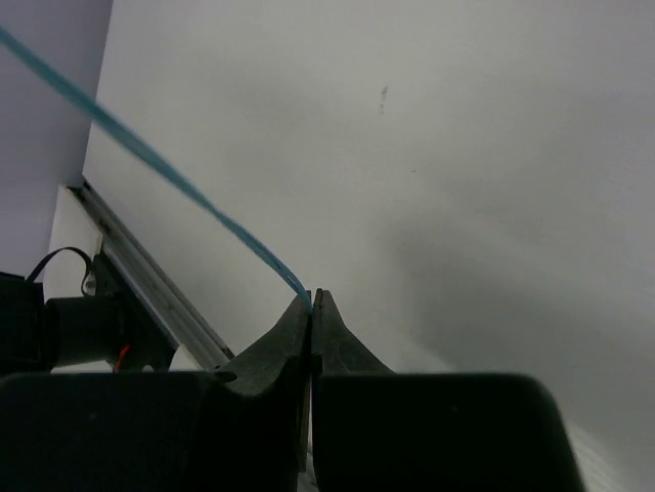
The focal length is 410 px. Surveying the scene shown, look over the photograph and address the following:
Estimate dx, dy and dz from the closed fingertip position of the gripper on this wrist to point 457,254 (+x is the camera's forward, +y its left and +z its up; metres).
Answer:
(0.021, -0.059, 0.017)

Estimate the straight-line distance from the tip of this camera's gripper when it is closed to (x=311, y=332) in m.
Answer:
0.045

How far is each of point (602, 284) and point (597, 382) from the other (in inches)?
1.30

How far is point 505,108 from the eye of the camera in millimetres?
158

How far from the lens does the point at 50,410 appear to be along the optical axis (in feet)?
0.104

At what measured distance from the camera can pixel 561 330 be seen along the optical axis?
142 mm

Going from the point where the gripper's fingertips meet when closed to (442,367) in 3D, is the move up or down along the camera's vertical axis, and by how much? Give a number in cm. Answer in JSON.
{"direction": "down", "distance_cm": 3.1}

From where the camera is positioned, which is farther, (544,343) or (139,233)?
(139,233)

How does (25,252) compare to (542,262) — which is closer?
(542,262)

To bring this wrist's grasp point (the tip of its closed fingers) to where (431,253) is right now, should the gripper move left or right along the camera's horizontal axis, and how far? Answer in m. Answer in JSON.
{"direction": "right", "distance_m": 0.050}

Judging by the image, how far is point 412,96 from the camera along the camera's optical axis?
0.613ft

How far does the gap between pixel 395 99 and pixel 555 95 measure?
7.1 cm

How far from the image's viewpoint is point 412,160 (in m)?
0.186

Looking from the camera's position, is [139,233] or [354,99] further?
[139,233]

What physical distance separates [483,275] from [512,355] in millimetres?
32

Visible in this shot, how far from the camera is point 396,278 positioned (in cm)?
19.0

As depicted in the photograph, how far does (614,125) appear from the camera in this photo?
0.437 ft

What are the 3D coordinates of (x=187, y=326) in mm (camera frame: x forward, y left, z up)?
(326, 115, -63)

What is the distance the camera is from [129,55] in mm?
421

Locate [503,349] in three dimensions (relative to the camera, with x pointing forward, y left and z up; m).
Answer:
(0.156, -0.067, -0.039)

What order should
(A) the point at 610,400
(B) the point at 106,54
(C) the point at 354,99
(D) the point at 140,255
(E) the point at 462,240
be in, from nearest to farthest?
(A) the point at 610,400 < (E) the point at 462,240 < (C) the point at 354,99 < (D) the point at 140,255 < (B) the point at 106,54

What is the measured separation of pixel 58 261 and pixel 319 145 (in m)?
0.499

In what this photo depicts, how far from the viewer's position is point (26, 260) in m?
0.573

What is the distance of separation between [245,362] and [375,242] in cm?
12.5

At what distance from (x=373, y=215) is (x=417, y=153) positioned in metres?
0.037

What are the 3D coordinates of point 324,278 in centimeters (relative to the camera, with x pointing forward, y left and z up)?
(22.2, 0.3, -1.6)

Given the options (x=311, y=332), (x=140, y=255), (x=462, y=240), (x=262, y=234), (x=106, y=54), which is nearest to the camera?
(x=311, y=332)
